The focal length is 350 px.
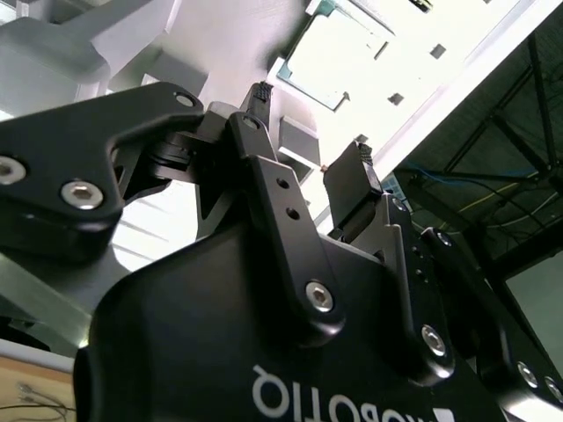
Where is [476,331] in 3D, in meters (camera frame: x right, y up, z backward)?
(0.057, -0.035, -0.099)

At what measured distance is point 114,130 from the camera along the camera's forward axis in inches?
3.20

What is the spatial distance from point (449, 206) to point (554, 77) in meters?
0.523

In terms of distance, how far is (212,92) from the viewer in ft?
0.812

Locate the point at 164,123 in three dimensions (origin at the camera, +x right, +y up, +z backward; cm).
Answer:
(-3.1, 2.4, -9.5)

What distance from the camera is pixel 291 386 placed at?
61 millimetres

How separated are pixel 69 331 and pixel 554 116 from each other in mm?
1455

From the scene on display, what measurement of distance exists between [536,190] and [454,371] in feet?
5.067

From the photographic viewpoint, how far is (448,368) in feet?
0.241

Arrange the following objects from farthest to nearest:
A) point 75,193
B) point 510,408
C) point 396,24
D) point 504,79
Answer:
point 504,79, point 396,24, point 510,408, point 75,193

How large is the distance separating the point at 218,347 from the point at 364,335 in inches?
1.35

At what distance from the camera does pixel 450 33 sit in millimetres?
225

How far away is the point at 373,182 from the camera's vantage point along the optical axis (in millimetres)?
138

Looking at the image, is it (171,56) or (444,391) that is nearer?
(444,391)

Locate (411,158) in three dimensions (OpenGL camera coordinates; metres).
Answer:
(0.456, 0.177, -1.205)

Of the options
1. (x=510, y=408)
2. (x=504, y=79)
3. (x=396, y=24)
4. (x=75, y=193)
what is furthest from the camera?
(x=504, y=79)

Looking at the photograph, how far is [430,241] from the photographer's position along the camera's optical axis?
0.388 feet

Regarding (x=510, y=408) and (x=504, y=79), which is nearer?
(x=510, y=408)

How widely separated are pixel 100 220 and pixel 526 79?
1.282 meters

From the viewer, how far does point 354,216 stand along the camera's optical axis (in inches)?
5.51

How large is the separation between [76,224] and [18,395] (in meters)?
1.193

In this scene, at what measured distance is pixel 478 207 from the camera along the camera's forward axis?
4.453 ft

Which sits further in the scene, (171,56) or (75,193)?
(171,56)
